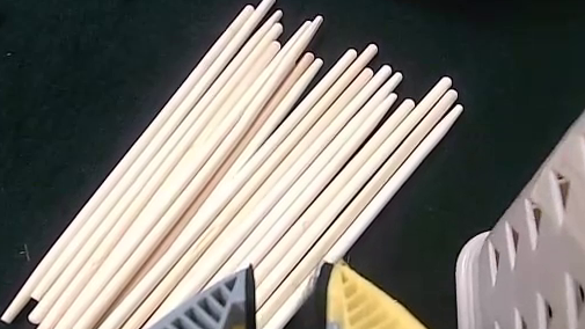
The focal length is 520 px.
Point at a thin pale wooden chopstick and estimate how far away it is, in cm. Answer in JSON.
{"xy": [24, 295], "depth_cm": 20.5}
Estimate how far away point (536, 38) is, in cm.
27.7
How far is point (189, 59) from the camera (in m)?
0.275
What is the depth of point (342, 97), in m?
0.255
